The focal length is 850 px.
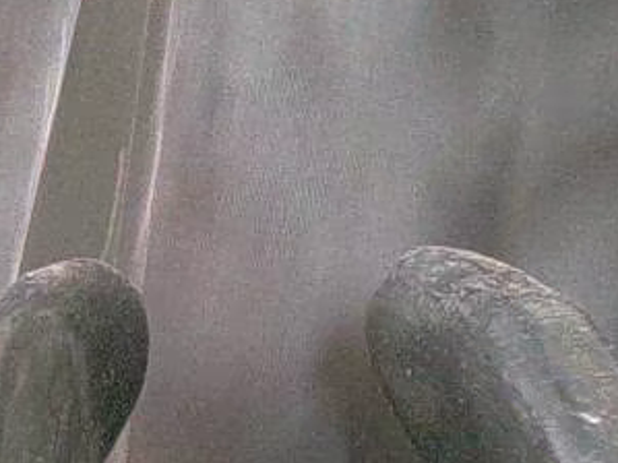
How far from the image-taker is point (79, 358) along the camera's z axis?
7.6 cm

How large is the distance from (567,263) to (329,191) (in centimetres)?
3.4

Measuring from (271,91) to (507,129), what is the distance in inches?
1.48

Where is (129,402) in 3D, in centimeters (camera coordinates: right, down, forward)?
(-2.0, 1.9, 9.3)

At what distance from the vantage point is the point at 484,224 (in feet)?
0.416

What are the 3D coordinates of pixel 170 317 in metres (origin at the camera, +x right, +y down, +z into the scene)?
(-0.020, 0.012, 0.120)

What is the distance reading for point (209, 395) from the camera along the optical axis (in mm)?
114

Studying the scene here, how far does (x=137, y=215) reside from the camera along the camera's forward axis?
0.129m

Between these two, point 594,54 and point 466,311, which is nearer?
point 466,311

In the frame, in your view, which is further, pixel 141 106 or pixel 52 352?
pixel 141 106

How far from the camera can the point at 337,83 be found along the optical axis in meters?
0.141

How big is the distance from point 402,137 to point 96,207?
4.9 cm

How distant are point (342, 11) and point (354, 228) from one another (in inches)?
1.73

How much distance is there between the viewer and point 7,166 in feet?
0.442

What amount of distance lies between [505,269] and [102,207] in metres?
0.069

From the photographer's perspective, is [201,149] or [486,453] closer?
[486,453]

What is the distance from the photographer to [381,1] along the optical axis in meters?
0.149

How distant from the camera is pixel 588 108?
0.443 ft

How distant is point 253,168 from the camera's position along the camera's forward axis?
131 mm

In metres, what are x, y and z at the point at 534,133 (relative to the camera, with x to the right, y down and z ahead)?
(0.034, -0.015, 0.135)

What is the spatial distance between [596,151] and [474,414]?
0.069m
